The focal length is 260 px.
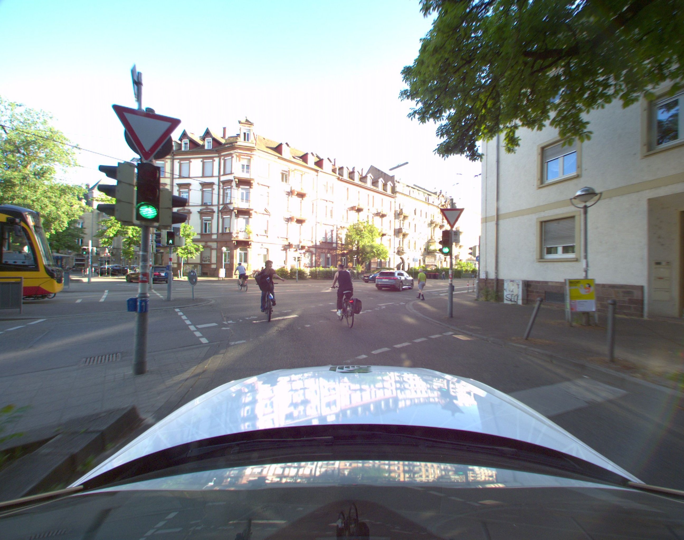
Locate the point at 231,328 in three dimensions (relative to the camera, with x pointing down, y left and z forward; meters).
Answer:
(1.55, 3.00, 6.64)

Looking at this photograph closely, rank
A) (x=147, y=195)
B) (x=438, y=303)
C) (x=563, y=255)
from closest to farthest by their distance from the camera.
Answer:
(x=147, y=195), (x=563, y=255), (x=438, y=303)

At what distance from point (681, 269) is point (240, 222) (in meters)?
33.1

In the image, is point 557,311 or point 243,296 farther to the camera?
point 243,296

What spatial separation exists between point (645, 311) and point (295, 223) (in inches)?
1300

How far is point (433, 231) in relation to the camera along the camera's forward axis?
60478mm

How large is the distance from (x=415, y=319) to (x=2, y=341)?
9634 millimetres

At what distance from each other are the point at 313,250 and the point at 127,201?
3390cm

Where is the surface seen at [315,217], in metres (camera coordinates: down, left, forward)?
(-7.35, 4.60, 37.73)

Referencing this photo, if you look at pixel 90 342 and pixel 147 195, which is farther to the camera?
pixel 90 342

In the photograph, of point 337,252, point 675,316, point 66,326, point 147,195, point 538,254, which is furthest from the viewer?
point 337,252

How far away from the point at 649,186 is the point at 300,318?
11012 millimetres

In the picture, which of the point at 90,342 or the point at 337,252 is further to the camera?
the point at 337,252

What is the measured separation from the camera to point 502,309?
9.93 metres

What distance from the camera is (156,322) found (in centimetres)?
695

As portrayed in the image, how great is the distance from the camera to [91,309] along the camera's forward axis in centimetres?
806

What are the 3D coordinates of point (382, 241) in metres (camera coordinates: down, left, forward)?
(-5.00, -6.72, 48.05)

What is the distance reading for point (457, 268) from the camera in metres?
57.5

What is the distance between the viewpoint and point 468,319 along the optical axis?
839 cm

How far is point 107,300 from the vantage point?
34.0ft

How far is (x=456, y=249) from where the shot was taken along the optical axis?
68.2m

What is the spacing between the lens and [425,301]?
13.6 meters

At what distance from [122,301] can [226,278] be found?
70.4ft
